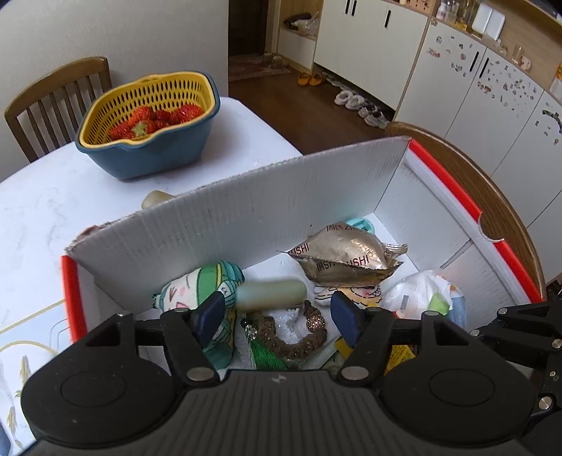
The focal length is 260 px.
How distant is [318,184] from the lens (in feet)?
0.650

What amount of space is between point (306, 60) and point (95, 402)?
2739mm

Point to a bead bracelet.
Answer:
(292, 333)

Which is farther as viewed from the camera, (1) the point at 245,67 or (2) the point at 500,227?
(1) the point at 245,67

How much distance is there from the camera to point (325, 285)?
0.209 meters

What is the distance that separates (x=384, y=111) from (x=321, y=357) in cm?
208.0

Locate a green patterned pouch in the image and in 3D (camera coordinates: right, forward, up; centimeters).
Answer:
(197,286), at (-5.7, 17.5, -3.6)

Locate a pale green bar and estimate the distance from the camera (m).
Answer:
(272, 294), 0.177 m

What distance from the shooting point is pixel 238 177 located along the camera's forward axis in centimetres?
15.4

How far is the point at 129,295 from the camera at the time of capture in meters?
0.174

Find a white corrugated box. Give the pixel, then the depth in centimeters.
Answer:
[267,210], 19.1 centimeters

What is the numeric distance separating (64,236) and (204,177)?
0.192 metres

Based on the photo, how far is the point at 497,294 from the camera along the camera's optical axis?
16.2 cm

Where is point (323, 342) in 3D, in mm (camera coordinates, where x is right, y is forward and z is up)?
(34, 185, -82)

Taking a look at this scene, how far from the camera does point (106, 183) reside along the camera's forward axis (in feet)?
0.935

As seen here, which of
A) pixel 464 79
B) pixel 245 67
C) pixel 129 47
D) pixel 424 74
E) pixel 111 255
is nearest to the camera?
pixel 111 255

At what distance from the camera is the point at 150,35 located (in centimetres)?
70.9

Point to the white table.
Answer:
(46, 203)

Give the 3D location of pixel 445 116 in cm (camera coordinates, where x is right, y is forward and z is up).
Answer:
(107.2, 131.1, 75.1)

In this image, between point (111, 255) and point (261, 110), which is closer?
point (111, 255)

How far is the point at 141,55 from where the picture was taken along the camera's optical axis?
755 millimetres

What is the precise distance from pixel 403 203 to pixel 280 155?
17.1 centimetres
